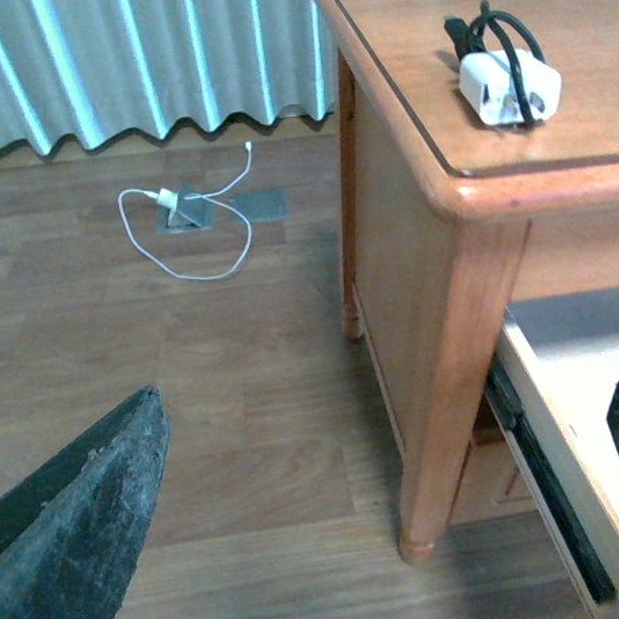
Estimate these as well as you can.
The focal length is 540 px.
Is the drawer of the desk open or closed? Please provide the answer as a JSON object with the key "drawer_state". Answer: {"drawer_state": "open"}
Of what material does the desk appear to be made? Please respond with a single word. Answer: Wood
teleop check: sideways distance from claw to the charger seen at 507,79? Answer: 7.8cm to the right or so.
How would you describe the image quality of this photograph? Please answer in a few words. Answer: Somewhat soft, with limited fine detail
